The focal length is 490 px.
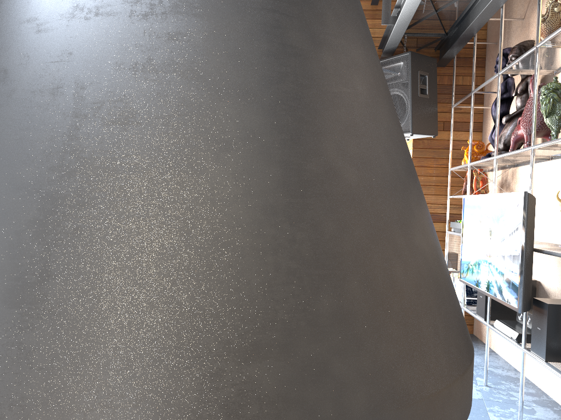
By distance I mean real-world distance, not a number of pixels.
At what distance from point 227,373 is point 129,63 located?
0.40 metres

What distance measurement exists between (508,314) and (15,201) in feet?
11.4

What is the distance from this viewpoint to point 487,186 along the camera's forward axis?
161 inches

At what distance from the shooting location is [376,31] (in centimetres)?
473

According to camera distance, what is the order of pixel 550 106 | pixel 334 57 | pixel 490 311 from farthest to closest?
pixel 490 311, pixel 550 106, pixel 334 57

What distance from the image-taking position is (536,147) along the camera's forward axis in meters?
2.67

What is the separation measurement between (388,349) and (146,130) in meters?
0.41

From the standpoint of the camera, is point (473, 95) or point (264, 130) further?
point (473, 95)

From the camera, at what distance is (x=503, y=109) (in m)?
3.64

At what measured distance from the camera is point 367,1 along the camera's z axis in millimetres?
4734

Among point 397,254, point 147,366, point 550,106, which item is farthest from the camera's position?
point 550,106

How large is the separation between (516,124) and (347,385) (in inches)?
130

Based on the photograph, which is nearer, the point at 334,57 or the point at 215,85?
the point at 215,85

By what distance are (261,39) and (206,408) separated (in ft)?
1.56

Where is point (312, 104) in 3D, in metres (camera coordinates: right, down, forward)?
(0.04, -0.15, 0.68)

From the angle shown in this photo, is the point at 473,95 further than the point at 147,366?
Yes

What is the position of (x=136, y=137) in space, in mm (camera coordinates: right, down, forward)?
(-174, -86, 585)

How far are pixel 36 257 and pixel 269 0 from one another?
469 mm

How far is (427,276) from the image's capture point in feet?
2.42

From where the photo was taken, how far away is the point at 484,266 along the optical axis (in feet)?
10.2

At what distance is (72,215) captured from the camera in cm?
55

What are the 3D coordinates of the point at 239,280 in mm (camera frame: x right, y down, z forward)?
(-46, 81, 553)

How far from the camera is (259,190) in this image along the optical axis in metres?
0.60
